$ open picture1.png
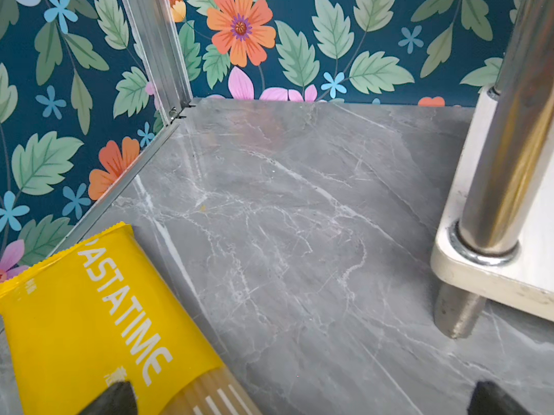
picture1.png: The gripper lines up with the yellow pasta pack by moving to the left.
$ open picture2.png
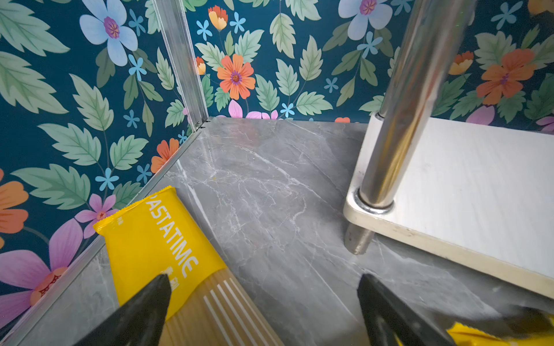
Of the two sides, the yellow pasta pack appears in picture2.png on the left.
